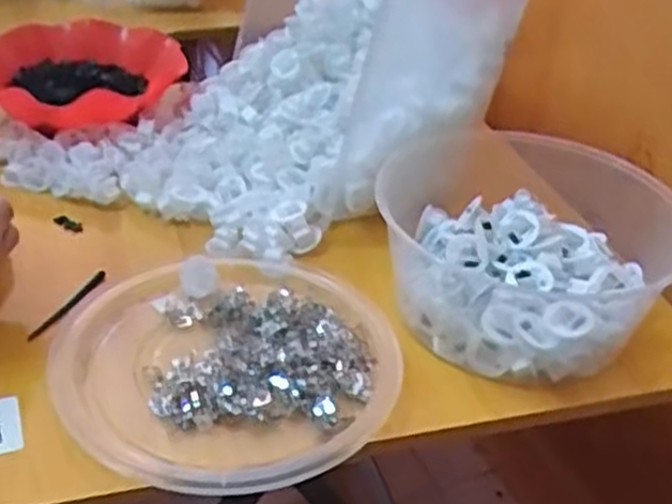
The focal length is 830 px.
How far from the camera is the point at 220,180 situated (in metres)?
0.793

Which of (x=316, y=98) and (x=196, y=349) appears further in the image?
(x=316, y=98)

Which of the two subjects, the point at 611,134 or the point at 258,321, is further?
the point at 611,134

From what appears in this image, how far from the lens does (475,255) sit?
64.8 centimetres

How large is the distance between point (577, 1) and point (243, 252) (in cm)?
49.5

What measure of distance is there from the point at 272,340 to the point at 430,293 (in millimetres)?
124

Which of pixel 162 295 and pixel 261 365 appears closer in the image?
pixel 261 365

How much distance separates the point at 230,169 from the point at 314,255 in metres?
0.147

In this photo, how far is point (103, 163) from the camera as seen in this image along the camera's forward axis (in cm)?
79.9

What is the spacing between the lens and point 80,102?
31.82 inches

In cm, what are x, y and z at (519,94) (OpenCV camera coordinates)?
(22.2, -19.0, 100.6)

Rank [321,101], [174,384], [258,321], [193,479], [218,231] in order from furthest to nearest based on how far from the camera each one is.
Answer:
[321,101] → [218,231] → [258,321] → [174,384] → [193,479]

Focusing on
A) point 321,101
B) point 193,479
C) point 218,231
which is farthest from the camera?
point 321,101

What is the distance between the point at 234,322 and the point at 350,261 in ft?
0.522

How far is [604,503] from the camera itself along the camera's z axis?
112.4 centimetres

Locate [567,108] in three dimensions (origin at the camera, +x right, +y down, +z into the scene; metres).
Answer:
(0.271, -0.168, 0.977)

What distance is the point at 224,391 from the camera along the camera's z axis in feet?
1.847

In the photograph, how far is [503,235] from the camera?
66.8cm

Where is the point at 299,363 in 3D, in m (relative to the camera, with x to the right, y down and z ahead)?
(-0.026, 0.079, 0.584)

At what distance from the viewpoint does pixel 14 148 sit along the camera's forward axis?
79.7 cm

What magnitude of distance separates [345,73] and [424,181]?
19.5cm

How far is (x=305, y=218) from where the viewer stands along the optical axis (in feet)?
2.404

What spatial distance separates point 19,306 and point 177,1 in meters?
0.801
